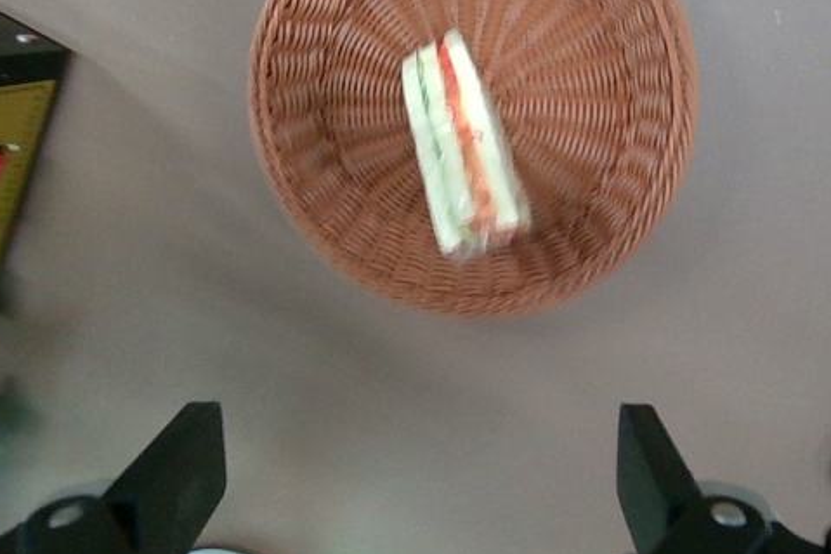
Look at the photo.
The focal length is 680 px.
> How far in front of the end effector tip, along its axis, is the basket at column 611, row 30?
Estimated 0.314 metres.
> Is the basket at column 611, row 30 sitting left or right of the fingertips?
From what I can see, right.
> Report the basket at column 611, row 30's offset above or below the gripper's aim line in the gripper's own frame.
For the arm to point straight at the basket at column 611, row 30, its up/down shift in the gripper's own frame is 0.114 metres up.
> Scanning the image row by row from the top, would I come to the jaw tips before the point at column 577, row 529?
Yep.
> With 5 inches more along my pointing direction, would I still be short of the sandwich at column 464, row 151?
yep
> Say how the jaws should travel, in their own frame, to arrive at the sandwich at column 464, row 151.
It's 0.006 metres to the right, 0.038 metres up and 0.252 metres forward.
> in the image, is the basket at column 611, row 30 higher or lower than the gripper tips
The basket at column 611, row 30 is higher in the image.
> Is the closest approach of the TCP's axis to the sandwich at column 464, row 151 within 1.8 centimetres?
nope
